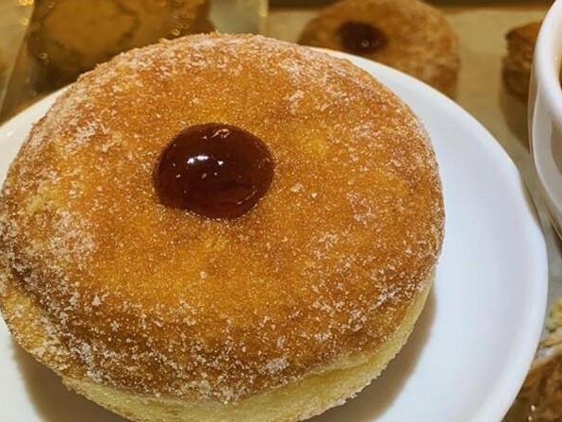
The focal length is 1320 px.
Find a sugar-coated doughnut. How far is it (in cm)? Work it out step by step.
Location: (391, 35)
Endpoints: (318, 14), (457, 56)
Span in pixels = √((457 − 318)² + (56 − 14)²) = 145 px
True span ≈ 8.3 cm
Distance from the camera = focal length × true span ÷ span in pixels = 1320 × 8.3 ÷ 145 = 75.6 cm
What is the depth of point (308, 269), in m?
0.53
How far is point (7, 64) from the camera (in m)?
0.73
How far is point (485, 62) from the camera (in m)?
0.77
